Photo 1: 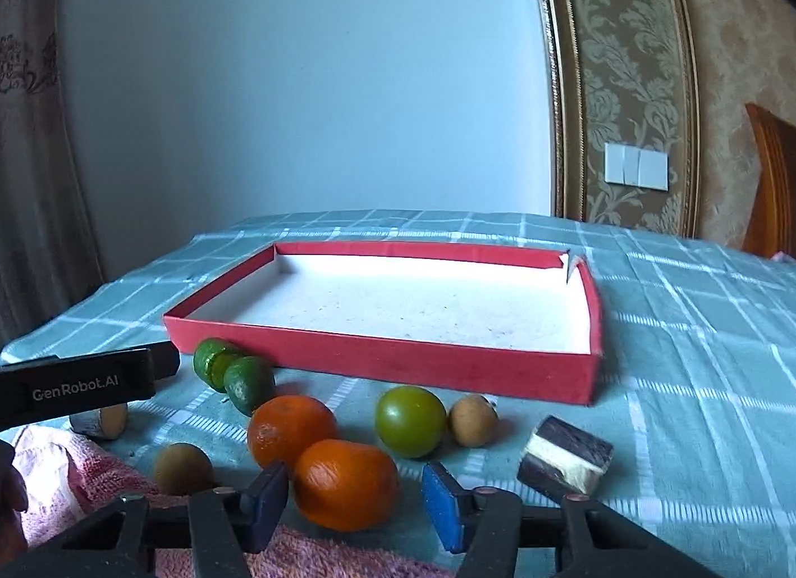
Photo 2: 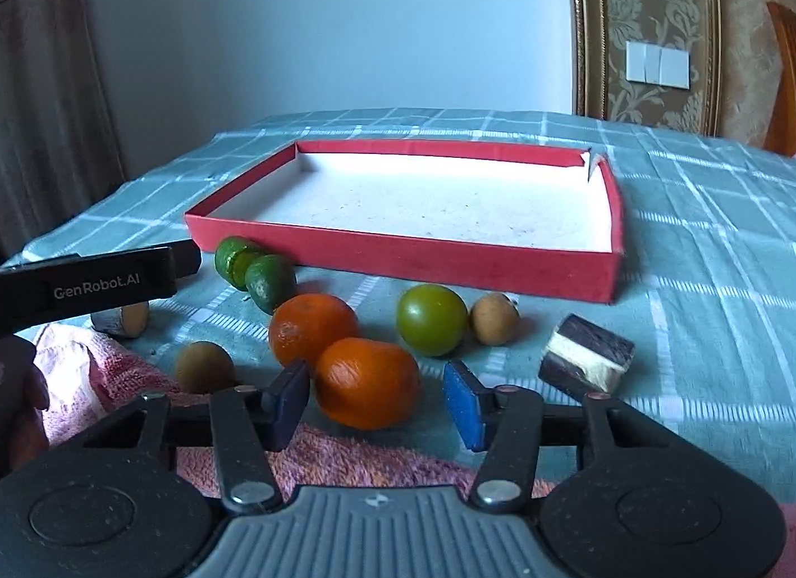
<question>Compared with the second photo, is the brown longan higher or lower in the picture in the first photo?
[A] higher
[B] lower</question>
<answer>[B] lower</answer>
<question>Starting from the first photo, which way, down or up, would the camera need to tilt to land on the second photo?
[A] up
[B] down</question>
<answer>[B] down</answer>
